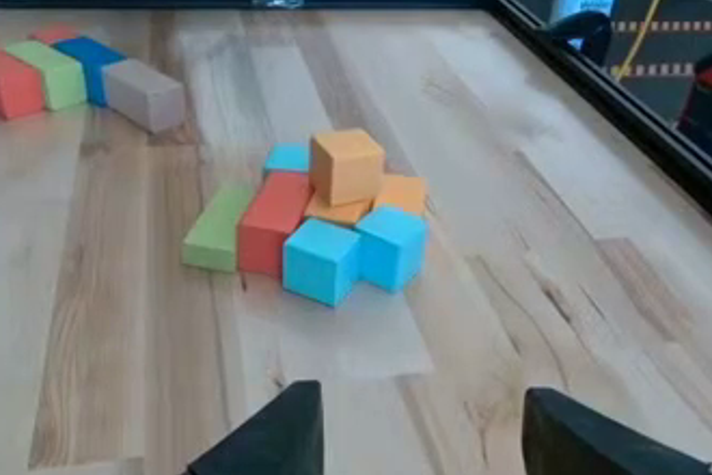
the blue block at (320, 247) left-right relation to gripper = left
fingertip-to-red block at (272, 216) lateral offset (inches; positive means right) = -2.3
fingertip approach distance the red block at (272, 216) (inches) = 10.1
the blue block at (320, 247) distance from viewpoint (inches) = 13.6
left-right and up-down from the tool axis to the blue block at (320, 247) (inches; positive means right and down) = -1.3, 1.7
